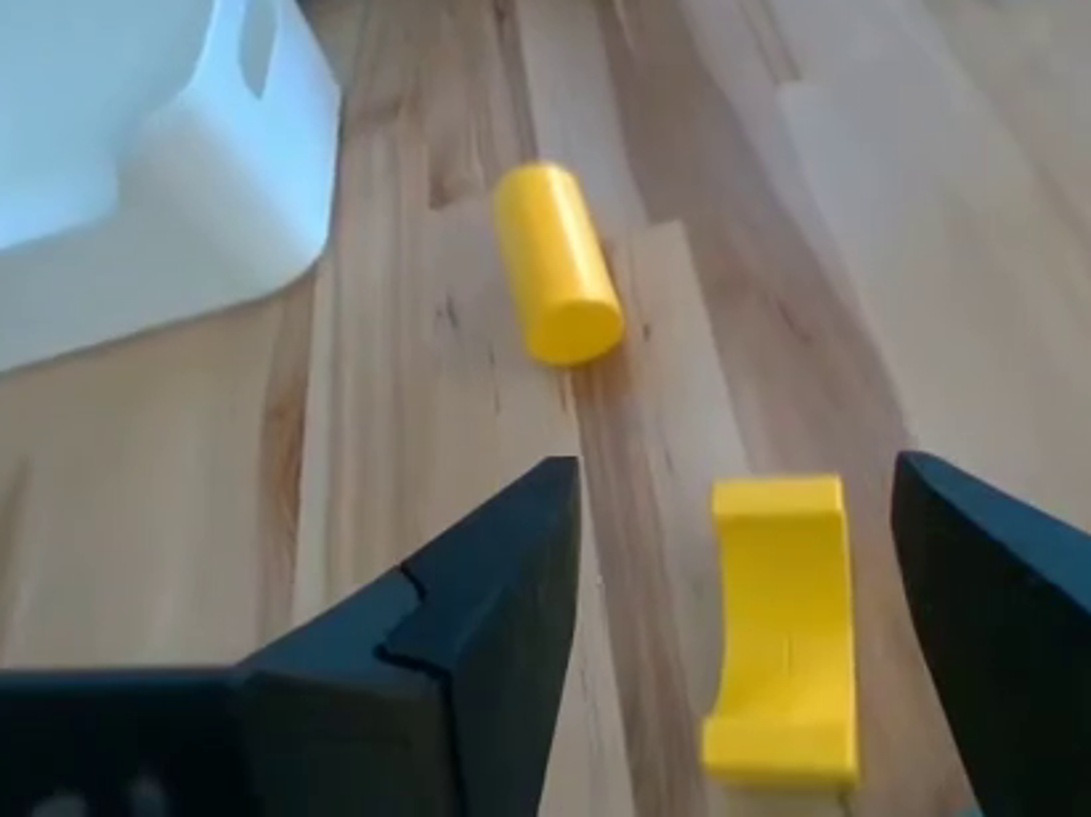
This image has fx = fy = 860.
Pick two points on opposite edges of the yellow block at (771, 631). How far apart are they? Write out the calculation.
True size ≈ 2.8 cm
Edges: (726, 631), (853, 631)
Size in the image = 853 − 726 = 127 px
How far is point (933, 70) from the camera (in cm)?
30.0
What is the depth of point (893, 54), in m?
0.31
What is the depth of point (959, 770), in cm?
18.3
